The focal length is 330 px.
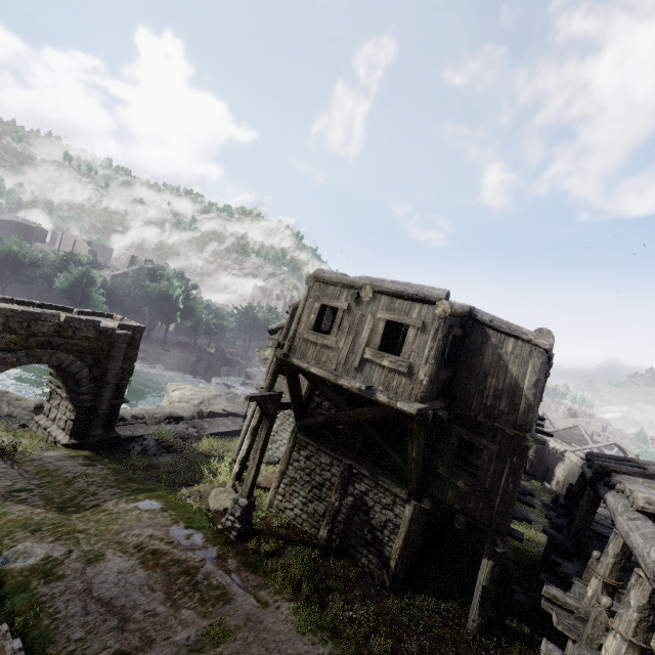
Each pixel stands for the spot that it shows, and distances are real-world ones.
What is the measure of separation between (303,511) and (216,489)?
3.35 metres

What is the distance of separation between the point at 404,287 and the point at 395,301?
18.3 inches

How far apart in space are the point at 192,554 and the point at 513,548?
16908mm

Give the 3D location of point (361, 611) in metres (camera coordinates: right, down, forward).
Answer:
(0.87, 7.24, 8.35)

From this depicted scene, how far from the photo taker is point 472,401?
966 centimetres

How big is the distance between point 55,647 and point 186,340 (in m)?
66.7

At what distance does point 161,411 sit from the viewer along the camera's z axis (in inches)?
961

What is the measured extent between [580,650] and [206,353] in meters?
63.2

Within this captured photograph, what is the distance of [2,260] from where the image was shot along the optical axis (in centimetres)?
3809

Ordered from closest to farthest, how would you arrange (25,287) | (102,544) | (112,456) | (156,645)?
1. (156,645)
2. (102,544)
3. (112,456)
4. (25,287)

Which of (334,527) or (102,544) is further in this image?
(334,527)

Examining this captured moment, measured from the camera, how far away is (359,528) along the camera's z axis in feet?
34.6

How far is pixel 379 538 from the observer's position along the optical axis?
33.3ft

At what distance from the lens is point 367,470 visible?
10.7 metres

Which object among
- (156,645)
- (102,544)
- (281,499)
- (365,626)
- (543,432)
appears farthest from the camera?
(281,499)

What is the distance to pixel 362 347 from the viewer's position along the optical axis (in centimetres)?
929

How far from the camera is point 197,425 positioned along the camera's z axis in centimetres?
2209

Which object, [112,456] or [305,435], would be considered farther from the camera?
[112,456]

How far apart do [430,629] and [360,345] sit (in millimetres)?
7598

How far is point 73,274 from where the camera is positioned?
136 feet

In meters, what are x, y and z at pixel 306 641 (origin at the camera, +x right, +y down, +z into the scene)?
(-0.46, 6.87, 7.17)

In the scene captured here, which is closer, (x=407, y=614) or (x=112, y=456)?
(x=407, y=614)

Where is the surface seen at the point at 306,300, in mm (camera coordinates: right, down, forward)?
(-694, -897, 10836)
